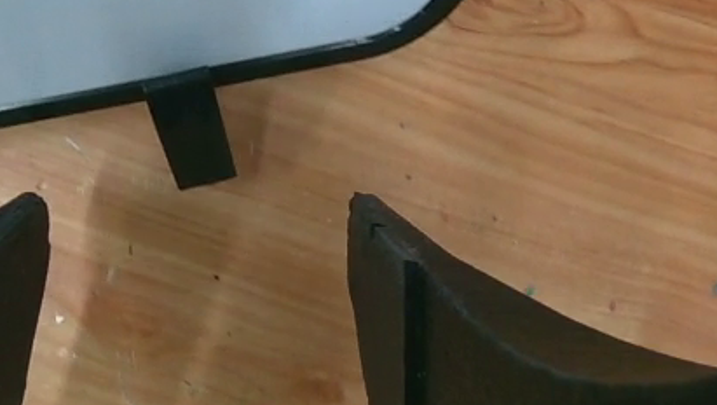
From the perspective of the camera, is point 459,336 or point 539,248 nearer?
point 459,336

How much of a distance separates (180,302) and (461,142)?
0.248 ft

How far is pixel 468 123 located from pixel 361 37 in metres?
0.048

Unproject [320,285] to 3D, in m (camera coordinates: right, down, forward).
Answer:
(-0.010, 0.019, 0.178)

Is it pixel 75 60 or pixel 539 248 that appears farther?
pixel 539 248

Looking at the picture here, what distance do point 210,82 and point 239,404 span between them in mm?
77

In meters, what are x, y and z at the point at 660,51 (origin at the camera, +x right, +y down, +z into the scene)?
(0.071, -0.037, 0.192)

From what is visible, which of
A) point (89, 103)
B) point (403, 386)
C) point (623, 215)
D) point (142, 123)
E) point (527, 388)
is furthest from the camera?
point (623, 215)

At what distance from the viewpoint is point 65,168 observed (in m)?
0.165

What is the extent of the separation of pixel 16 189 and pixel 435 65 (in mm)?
102

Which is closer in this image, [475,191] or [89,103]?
[89,103]

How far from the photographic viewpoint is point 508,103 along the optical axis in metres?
0.185

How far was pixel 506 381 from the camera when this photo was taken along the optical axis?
0.072 metres

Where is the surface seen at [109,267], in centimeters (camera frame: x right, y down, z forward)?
(-5.7, 1.5, 16.8)

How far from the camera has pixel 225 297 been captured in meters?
0.174

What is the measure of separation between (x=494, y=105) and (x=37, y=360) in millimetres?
122

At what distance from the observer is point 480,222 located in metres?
0.185

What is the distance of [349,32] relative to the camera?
142 millimetres

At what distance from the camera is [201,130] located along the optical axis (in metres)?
0.146

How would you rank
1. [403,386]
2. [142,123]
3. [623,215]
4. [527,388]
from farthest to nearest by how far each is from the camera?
[623,215] > [142,123] > [403,386] > [527,388]

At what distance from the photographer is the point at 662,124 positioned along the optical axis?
192 millimetres

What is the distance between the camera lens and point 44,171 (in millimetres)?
164

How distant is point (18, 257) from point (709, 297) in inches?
6.20
